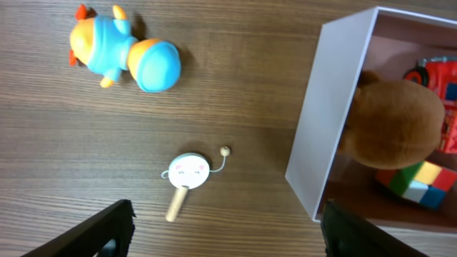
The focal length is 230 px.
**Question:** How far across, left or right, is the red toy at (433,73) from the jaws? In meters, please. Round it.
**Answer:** Right 0.22 meters

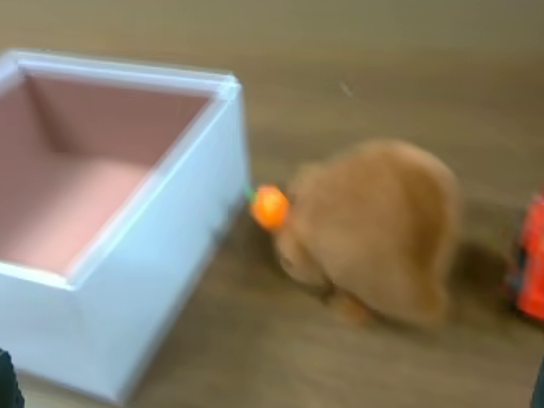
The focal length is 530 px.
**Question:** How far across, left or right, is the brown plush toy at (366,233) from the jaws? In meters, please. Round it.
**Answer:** Right 0.05 meters

